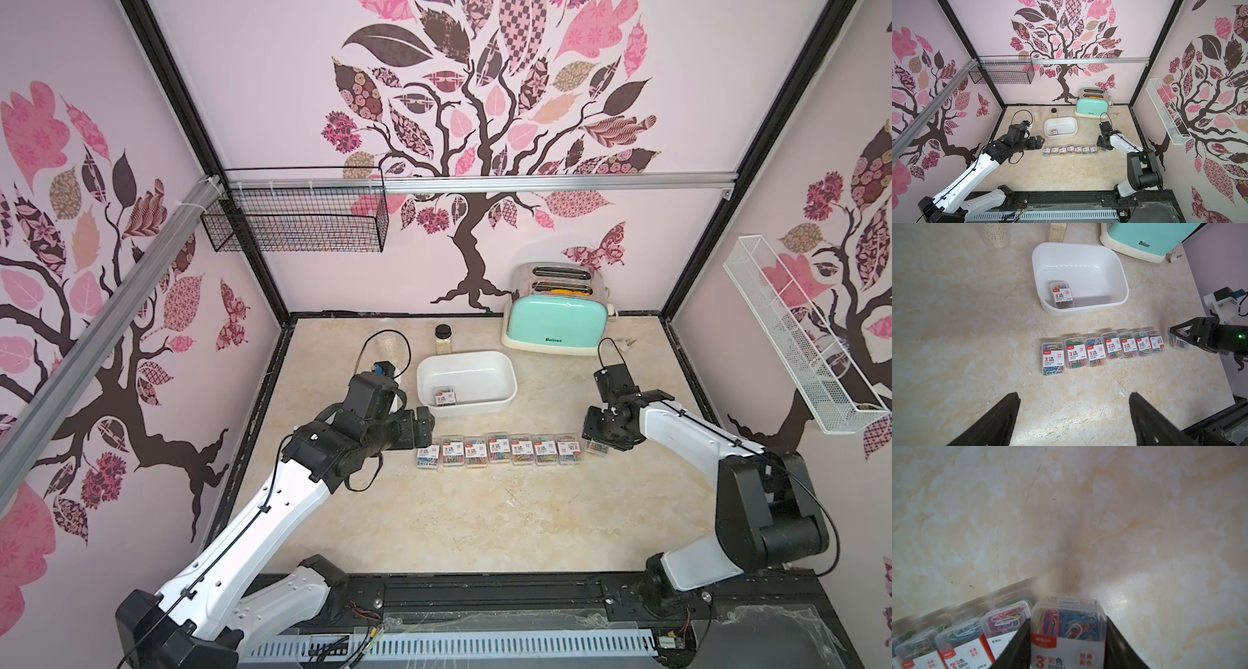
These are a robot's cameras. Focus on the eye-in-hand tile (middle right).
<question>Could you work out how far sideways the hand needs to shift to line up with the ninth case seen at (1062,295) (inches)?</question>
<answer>Left: 0.8 in</answer>
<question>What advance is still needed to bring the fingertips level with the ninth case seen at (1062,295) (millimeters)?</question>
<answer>253 mm</answer>
